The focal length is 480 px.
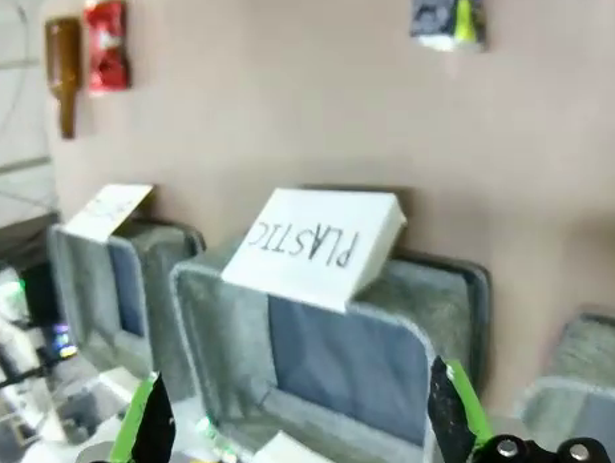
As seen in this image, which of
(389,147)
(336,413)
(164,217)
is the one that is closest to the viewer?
(389,147)

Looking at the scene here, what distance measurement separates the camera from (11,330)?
1559mm

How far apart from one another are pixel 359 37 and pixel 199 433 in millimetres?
722

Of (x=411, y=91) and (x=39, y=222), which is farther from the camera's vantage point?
(x=39, y=222)

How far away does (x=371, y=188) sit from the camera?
0.41 metres

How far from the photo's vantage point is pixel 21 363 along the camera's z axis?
1.54 metres

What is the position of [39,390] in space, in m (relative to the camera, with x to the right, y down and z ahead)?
(-1.010, 0.587, 1.566)

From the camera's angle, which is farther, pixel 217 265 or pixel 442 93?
pixel 217 265

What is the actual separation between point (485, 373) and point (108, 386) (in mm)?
512

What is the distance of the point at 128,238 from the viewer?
0.56m

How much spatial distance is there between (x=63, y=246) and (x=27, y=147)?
208.8 centimetres

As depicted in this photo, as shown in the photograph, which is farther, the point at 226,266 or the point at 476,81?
the point at 226,266

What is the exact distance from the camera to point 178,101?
0.54 meters

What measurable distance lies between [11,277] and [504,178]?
1.75 meters

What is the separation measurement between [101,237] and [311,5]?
0.36m

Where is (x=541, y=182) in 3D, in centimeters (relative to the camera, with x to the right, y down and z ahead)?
(16.7, -3.7, 31.9)

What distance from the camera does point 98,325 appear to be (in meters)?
0.75

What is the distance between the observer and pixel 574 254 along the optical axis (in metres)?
0.31

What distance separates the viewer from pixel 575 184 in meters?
0.30

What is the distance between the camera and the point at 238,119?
488 millimetres

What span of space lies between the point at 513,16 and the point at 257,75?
0.822ft

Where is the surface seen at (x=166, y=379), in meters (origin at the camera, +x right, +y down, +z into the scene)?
(-0.168, 0.176, 0.545)

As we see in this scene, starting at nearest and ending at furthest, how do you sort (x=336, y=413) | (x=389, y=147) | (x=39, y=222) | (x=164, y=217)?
(x=389, y=147), (x=336, y=413), (x=164, y=217), (x=39, y=222)
